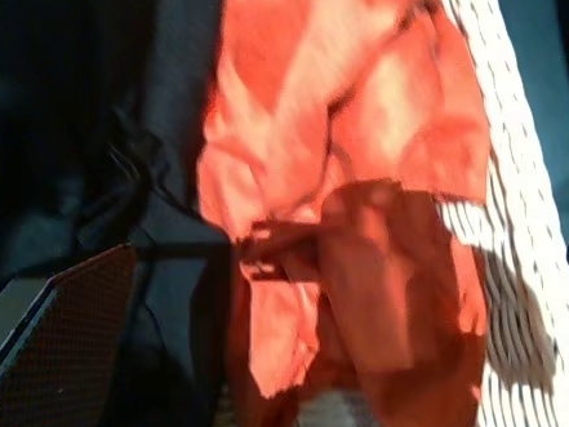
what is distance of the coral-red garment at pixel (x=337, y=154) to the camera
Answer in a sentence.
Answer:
The distance from the camera to the coral-red garment at pixel (x=337, y=154) is 6.2 in.
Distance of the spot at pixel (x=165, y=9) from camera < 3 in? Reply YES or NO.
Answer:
NO
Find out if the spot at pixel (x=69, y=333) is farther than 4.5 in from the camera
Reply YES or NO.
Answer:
NO
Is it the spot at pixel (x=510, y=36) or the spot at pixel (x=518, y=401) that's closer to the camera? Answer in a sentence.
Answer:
Out of the spot at pixel (x=510, y=36) and the spot at pixel (x=518, y=401), closest to the camera is the spot at pixel (x=518, y=401).
